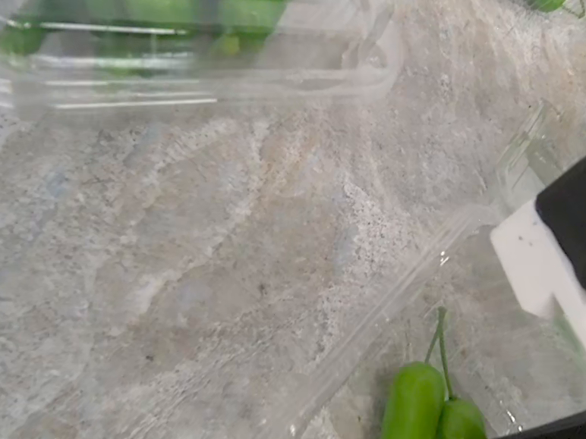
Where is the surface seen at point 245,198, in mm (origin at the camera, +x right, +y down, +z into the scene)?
(-16, -8, 210)

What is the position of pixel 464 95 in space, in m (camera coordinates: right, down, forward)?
(0.094, -0.064, 0.265)

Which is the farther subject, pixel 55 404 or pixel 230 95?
pixel 230 95

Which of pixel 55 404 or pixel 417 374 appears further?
pixel 417 374

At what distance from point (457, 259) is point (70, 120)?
0.547 ft

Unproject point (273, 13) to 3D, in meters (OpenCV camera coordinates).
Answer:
(-0.005, -0.068, 0.183)

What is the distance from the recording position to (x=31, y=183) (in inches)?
7.42

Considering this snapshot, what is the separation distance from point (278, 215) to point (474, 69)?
0.145 m

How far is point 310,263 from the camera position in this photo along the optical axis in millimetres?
212

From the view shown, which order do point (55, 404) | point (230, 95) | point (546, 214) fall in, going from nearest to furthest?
point (546, 214) < point (55, 404) < point (230, 95)

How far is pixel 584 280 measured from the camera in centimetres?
12.1

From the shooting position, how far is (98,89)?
0.203 meters

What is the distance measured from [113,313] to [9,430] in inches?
1.54

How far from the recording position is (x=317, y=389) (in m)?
0.201

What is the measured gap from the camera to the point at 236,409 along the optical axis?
190 millimetres

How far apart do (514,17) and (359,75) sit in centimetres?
13.0

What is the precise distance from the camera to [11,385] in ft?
0.569

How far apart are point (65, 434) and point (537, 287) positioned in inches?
5.77

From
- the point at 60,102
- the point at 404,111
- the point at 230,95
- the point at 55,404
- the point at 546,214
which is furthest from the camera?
the point at 404,111

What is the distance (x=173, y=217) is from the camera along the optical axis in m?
0.200

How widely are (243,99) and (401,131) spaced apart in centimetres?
7.6

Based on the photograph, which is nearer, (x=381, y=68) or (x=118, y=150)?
(x=118, y=150)

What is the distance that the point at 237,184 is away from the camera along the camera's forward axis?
8.29 inches
